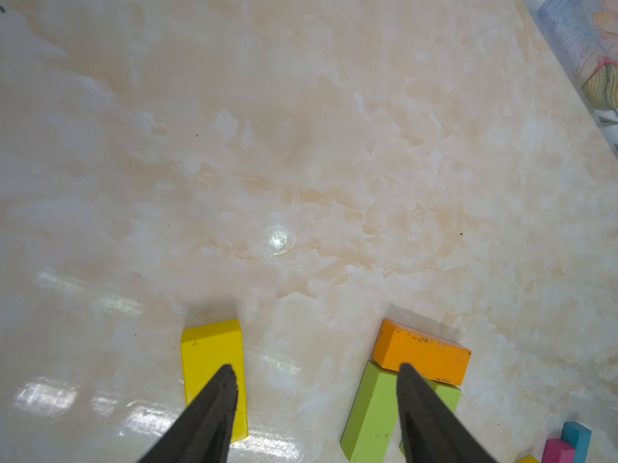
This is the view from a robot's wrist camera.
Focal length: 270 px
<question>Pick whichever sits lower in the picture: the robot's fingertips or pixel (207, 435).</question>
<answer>pixel (207, 435)</answer>
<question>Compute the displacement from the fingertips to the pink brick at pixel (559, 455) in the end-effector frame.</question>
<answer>26.5 centimeters right, 25.0 centimeters down and 9.2 centimeters forward</answer>
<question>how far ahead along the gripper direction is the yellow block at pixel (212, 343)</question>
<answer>3.6 centimeters</answer>
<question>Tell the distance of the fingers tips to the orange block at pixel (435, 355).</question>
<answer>14.4 centimeters</answer>
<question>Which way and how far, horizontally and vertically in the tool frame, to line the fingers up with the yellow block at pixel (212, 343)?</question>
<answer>5.5 centimeters left and 2.3 centimeters down</answer>
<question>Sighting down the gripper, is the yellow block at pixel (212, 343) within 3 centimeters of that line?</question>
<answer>no</answer>
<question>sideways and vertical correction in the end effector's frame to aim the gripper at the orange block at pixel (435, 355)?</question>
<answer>9.0 centimeters right and 8.3 centimeters down</answer>
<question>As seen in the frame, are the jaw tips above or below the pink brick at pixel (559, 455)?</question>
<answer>above</answer>
